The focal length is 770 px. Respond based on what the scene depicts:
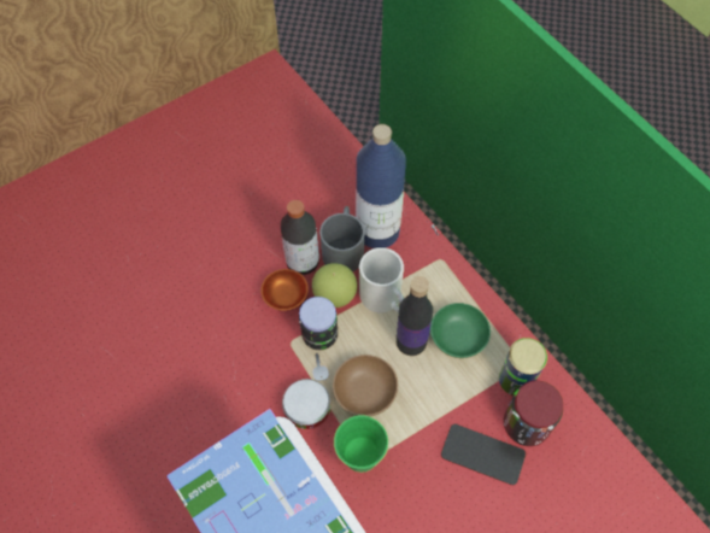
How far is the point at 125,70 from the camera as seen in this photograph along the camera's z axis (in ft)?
5.26

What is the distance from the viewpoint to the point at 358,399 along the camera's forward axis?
4.576ft

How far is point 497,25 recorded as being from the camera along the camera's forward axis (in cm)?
161.0

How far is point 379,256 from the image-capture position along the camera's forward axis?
1446 millimetres

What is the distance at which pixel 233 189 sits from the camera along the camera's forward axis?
1626 mm

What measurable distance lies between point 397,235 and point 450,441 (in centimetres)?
42.8

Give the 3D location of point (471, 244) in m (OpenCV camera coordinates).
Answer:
(0.343, -0.065, 2.257)

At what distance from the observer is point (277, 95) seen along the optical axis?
1749 millimetres

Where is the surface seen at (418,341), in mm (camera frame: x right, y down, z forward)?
(115, 136, 1385)

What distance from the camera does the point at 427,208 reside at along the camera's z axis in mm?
2368

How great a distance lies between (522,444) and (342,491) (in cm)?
32.5

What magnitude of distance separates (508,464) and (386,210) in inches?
19.96

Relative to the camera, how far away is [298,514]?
3.450ft

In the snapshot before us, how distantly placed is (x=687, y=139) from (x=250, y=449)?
1986mm

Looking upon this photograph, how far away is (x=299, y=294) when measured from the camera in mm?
1498

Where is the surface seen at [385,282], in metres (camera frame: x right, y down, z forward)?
(0.059, 0.032, 1.512)

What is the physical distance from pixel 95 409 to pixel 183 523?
10.50 inches
